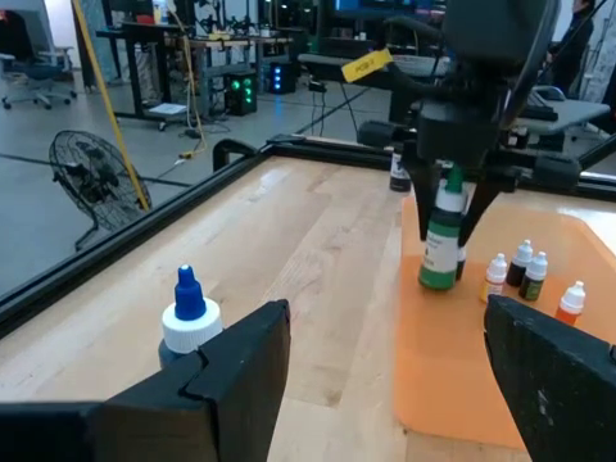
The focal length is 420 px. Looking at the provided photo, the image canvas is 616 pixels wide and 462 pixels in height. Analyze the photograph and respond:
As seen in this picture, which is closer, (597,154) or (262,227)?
(262,227)

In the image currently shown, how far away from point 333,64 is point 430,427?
3.692ft

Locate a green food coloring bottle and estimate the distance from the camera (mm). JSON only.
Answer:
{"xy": [442, 241], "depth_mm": 365}

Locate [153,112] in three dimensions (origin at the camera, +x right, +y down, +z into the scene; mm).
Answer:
(-1563, -1210, 4397)

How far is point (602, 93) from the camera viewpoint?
4550 mm

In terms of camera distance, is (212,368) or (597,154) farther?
(597,154)

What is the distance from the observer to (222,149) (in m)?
0.734

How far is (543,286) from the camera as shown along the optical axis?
0.410 meters

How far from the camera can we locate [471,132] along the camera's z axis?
0.278 meters

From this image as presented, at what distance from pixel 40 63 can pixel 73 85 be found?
0.405 metres

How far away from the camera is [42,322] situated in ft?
1.121

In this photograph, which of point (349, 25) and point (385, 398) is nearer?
point (385, 398)

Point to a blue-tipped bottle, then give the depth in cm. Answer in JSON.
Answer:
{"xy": [189, 316], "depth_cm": 20.0}

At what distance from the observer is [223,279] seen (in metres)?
0.409

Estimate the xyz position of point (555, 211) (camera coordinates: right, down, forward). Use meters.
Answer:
(0.379, -0.031, 0.602)

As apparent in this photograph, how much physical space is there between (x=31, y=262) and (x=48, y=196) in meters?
0.825

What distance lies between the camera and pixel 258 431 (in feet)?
0.262

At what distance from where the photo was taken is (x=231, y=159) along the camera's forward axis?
743mm

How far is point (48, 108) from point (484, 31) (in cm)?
566.4
